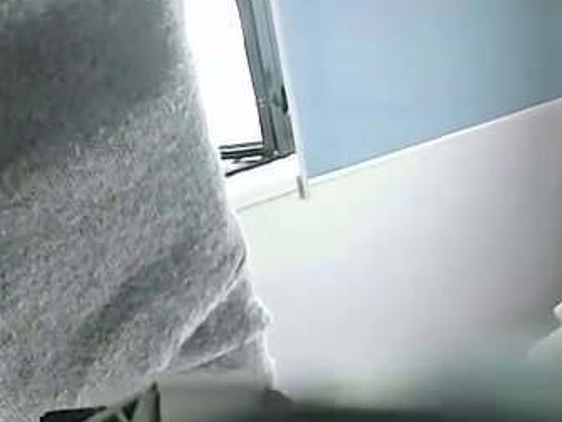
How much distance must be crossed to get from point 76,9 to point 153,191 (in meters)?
0.100

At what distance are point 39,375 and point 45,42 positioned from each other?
170 millimetres

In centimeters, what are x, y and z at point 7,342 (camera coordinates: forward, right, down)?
(37.4, -13.9, 6.7)

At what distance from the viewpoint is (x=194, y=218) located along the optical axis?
422 millimetres

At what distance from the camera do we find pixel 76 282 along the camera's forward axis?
390mm

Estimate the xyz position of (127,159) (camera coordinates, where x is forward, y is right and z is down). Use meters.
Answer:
(0.394, -0.080, -0.027)

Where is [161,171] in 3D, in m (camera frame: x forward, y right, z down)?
(0.406, -0.065, -0.021)

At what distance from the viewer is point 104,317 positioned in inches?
15.81

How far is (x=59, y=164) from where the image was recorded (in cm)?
37.4

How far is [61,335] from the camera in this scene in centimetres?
38.9

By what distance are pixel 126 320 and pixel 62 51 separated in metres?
0.145

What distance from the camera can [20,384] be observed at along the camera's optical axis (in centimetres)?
38.3

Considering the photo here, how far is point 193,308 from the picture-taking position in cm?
42.4

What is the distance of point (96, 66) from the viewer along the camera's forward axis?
375 mm

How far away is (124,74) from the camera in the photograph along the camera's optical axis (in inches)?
15.01
